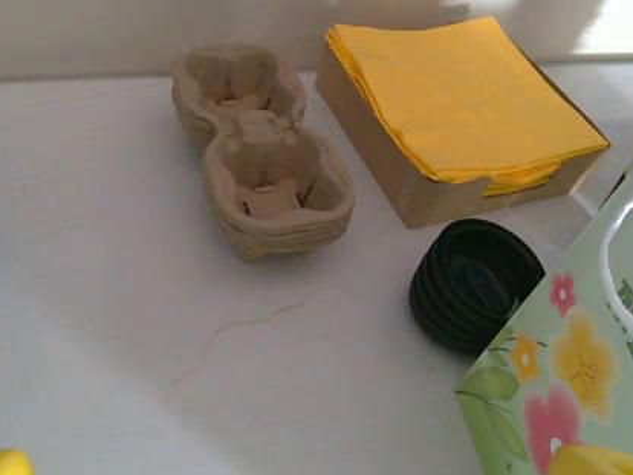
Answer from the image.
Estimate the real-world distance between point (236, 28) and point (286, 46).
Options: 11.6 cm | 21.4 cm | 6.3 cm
6.3 cm
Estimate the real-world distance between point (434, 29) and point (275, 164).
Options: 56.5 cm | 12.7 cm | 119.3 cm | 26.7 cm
26.7 cm
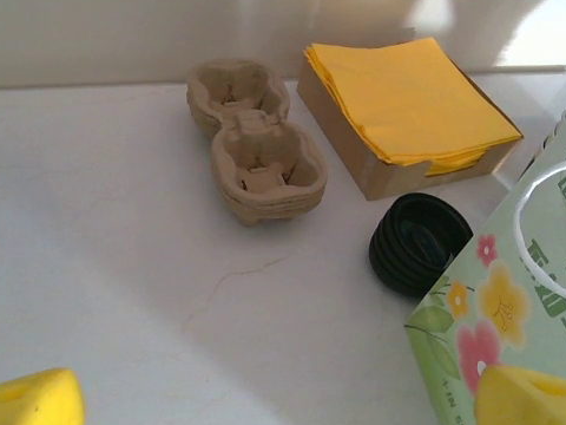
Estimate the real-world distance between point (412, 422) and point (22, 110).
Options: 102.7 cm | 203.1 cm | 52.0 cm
52.0 cm
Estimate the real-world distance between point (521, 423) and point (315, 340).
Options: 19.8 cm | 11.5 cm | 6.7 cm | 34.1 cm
34.1 cm
